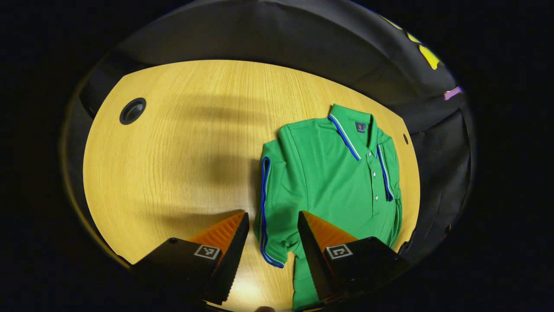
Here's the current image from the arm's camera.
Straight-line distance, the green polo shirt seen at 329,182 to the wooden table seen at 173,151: 8.0 inches.
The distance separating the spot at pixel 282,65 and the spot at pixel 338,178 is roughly 10.9 inches.
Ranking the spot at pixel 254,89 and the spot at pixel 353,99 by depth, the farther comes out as the spot at pixel 353,99.
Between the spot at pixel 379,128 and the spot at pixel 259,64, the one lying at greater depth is the spot at pixel 379,128.
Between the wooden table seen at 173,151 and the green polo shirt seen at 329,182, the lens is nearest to the wooden table.
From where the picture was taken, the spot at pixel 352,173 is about 7.9 inches away.
